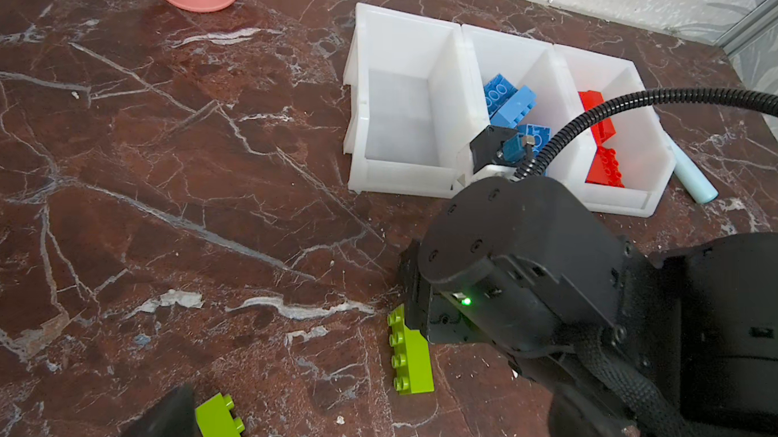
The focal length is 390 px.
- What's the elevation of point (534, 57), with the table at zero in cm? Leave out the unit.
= 6.4
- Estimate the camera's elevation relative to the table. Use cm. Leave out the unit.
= 34.2
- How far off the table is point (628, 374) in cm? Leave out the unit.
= 21.2
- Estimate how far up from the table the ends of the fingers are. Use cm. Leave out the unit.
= 23.8
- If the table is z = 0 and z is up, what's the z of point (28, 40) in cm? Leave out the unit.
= 0.0
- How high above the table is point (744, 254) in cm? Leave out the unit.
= 24.2
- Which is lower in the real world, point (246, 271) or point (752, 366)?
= point (246, 271)
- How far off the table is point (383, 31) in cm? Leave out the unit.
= 5.8
